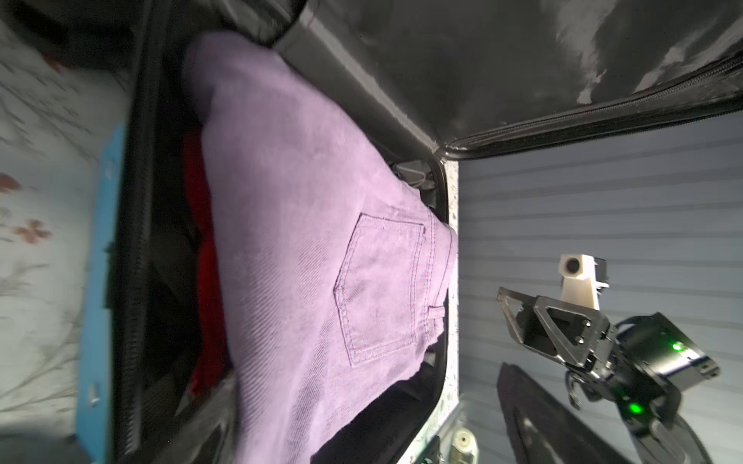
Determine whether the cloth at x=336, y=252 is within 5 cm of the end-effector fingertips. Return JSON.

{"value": false}

